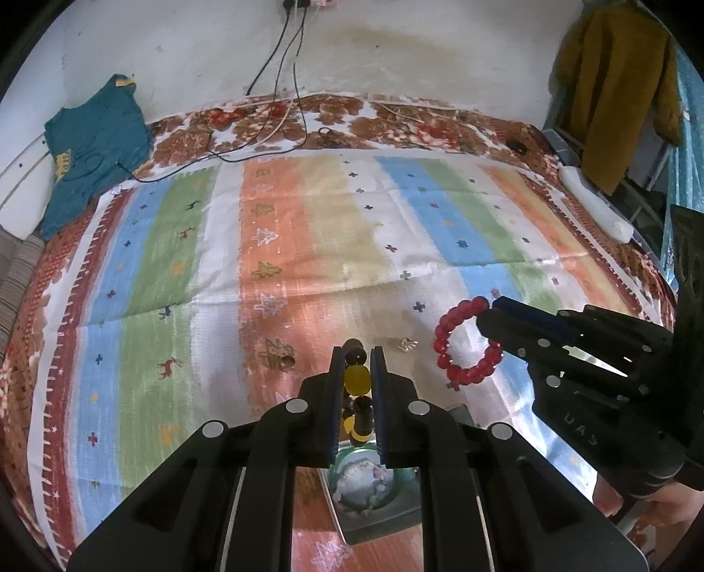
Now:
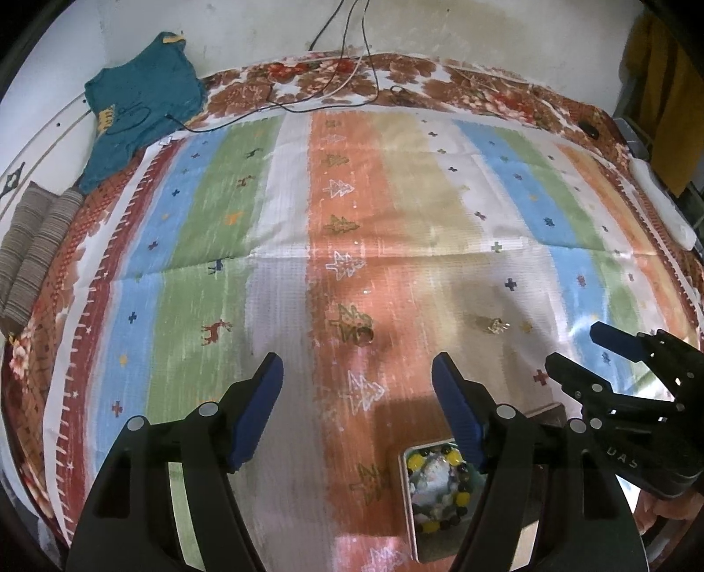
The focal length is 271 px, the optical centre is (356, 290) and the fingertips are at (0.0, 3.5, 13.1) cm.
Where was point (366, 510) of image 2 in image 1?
[306, 508]
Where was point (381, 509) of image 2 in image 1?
[320, 507]
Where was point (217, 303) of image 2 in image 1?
[168, 344]
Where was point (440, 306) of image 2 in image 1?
[353, 332]
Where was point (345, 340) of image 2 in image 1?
[272, 368]
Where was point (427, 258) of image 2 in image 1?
[340, 292]
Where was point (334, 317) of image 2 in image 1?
[262, 349]
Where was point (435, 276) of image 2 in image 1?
[348, 307]
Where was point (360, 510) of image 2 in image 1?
[301, 508]
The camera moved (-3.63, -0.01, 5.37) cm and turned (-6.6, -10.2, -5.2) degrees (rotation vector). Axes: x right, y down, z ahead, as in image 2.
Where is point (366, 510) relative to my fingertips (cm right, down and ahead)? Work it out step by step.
Same point in image 1: (306, 508)
Lens distortion: noticeable, but triangulation still works here
Corrected for the turn = (306, 508) rotated by (6.6, 10.2, 5.2) degrees = (341, 454)
Parallax in y = 454 - 510 = -56 px
Pixels from centre = 454 - 290 = 164 px
Depth = (focal length × move down - pixels from centre × move ahead) / parallax = (271 × (-0.01) - 164 × 5.37) / (-56) = (-2.71 - 880.68) / (-56) = -883.39 / (-56) = 15.8 cm
Right of the camera ≈ 0.8 cm
Down from the camera ≈ 17.0 cm
From the fingertips = (right, down, depth) - fingertips = (0.8, 17.0, 15.8) - (0.0, 3.5, 13.1) = (0.8, 13.5, 2.7) cm
Between the fingers? no
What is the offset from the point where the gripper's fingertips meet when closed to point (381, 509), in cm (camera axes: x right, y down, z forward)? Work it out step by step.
Same point in image 1: (320, 507)
Lens distortion: noticeable, but triangulation still works here
Corrected for the turn = (320, 507) rotated by (6.6, 10.2, 5.2) degrees = (353, 456)
Parallax in y = 456 - 509 = -53 px
Pixels from centre = 456 - 290 = 166 px
Depth = (focal length × move down - pixels from centre × move ahead) / parallax = (271 × (-0.01) - 166 × 5.37) / (-53) = (-2.71 - 891.42) / (-53) = -894.13 / (-53) = 16.9 cm
Right of the camera ≈ 2.1 cm
Down from the camera ≈ 18.2 cm
From the fingertips = (right, down, depth) - fingertips = (2.1, 18.2, 16.9) - (0.0, 3.5, 13.1) = (2.1, 14.7, 3.8) cm
Between the fingers? no
